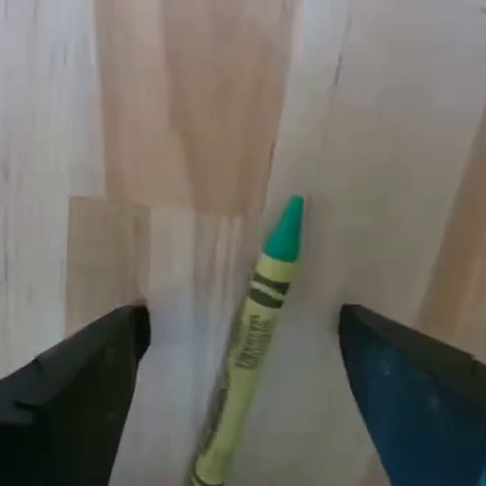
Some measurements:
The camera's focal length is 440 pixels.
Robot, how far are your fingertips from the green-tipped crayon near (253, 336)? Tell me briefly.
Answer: Distance from the claw tips to the green-tipped crayon near (253, 336) is estimated at 1.1 centimeters.
